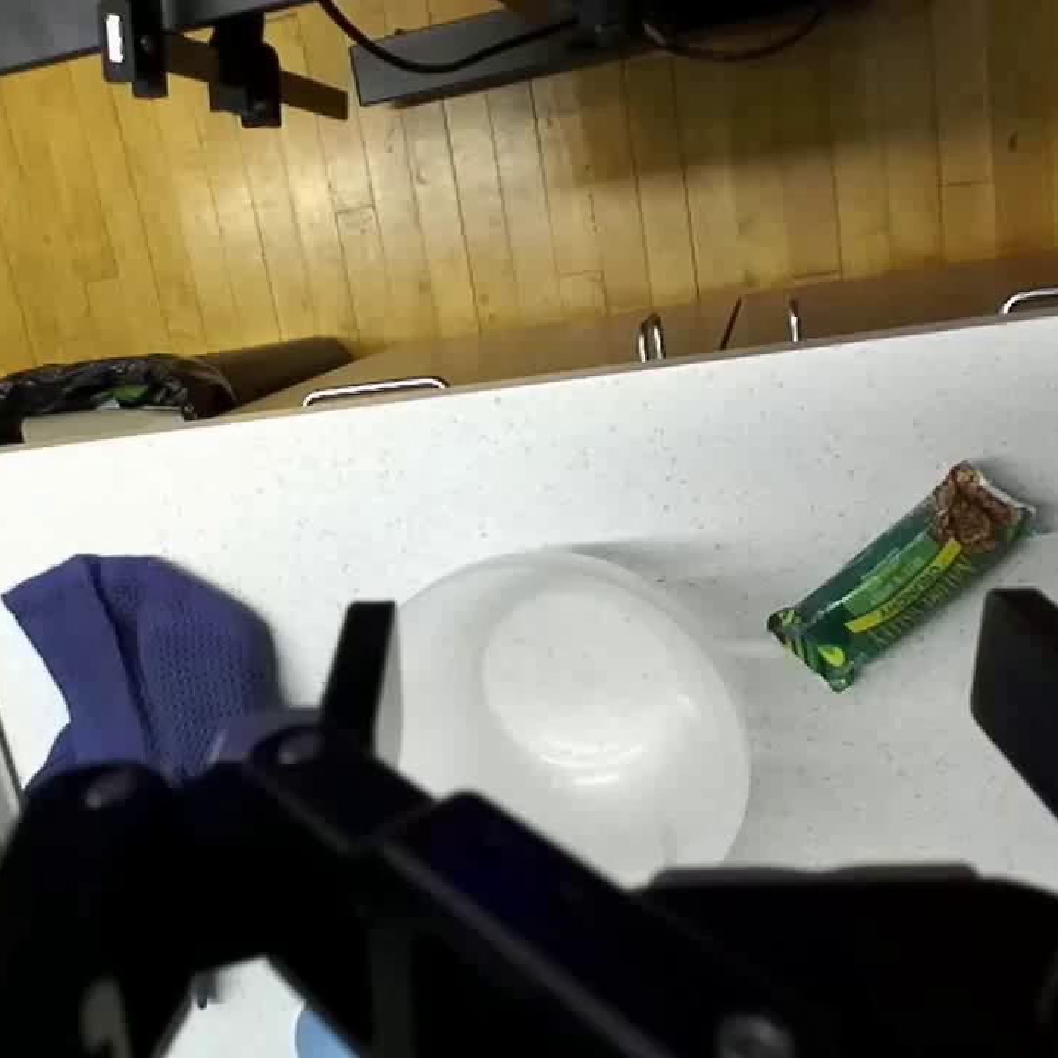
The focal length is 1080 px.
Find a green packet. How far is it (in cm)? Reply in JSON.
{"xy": [957, 534], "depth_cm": 52.8}
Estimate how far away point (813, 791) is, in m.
0.59
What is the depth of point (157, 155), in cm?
160.8
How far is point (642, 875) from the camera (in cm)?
57.7
